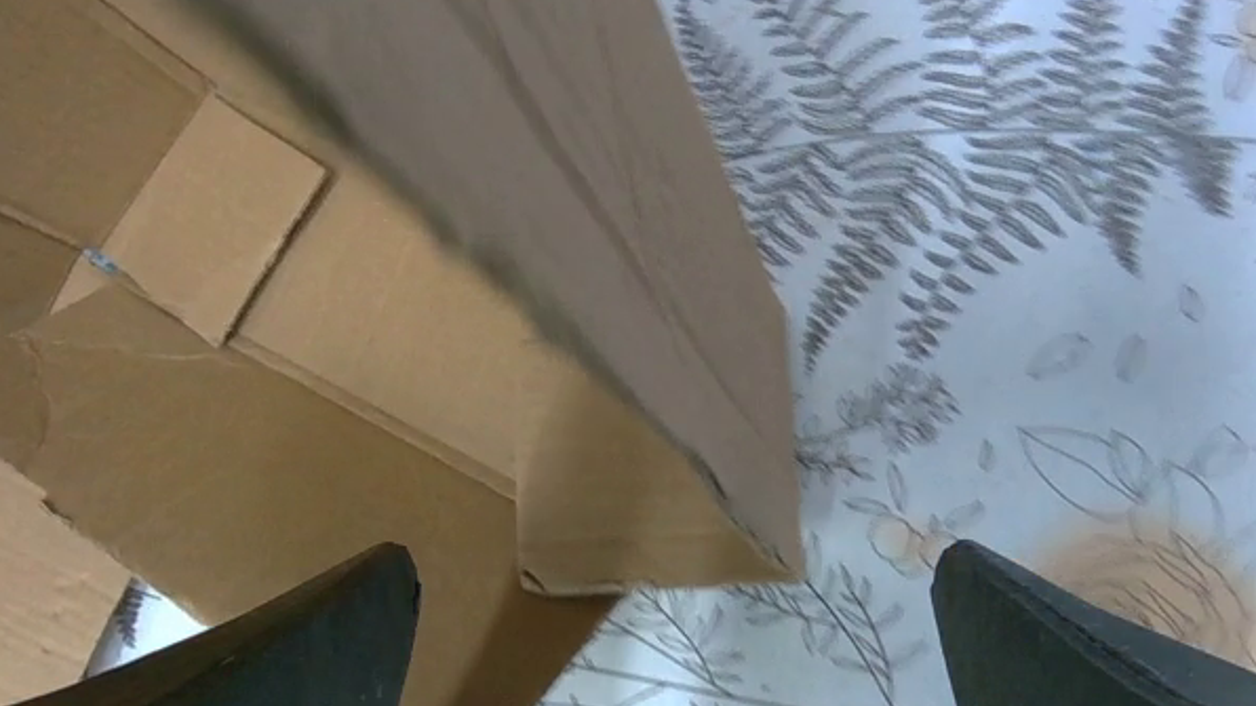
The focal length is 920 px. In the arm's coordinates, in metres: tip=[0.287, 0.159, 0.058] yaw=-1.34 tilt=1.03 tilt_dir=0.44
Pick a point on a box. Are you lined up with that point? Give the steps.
Box: at (281, 397)
Spot straight below the gripper: (721, 562)
Offset right in the picture ≈ -0.117 m
Offset up in the picture ≈ 0.042 m
Picture right, in the arm's axes = (cos(yaw), sin(yaw)) = (cos(-1.34), sin(-1.34)) = (0.229, -0.973)
Picture up, in the arm's axes = (-sin(yaw), cos(yaw)) = (0.973, 0.229)
Move = offset right * picture right + offset up * picture up = -0.117 * (0.229, -0.973) + 0.042 * (0.973, 0.229) = (0.014, 0.123) m
Target = tip + move = (0.287, 0.159) + (0.014, 0.123) = (0.301, 0.282) m
Length of the move = sqrt(0.014^2 + 0.123^2) = 0.124 m
Lined up (within 0.02 m)? 0.124 >= 0.02, so no
